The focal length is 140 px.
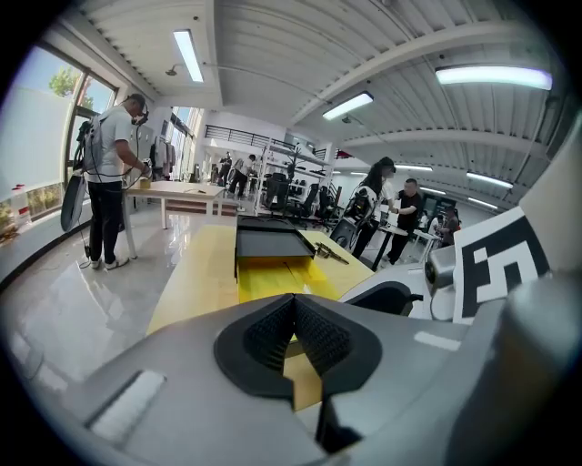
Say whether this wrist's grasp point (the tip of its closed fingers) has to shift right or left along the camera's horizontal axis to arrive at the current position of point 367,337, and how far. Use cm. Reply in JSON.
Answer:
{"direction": "right", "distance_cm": 2.8}

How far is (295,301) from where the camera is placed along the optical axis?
0.100 m

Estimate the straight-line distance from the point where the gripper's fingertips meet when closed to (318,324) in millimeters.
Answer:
33

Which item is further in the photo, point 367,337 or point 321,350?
point 321,350

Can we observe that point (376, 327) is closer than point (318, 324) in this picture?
Yes

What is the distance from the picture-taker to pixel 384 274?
0.463ft

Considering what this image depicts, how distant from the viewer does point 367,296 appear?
137 millimetres

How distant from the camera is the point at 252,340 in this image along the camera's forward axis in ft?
0.207

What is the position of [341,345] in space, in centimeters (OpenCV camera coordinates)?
(2.6, 6.5, 6.1)

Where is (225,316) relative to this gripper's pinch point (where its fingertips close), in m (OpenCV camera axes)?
(-0.050, 0.000, -0.039)

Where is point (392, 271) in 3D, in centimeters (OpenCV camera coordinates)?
(11.1, 4.8, 13.4)

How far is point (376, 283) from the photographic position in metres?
0.142

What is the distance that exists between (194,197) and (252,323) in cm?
176.3

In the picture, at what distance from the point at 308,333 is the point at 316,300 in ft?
0.085

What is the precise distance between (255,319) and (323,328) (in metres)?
0.042

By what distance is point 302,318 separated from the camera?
95mm

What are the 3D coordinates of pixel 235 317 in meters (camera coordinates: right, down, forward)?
(-0.035, 0.052, 0.071)

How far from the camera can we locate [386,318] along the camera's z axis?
62 millimetres

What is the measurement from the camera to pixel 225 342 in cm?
5.1

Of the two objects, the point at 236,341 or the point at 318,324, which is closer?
the point at 236,341

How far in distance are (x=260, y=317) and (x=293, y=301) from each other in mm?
34

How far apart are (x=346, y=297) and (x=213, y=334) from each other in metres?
0.153

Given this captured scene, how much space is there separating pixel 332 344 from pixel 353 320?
0.021 meters

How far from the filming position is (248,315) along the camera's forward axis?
0.073m
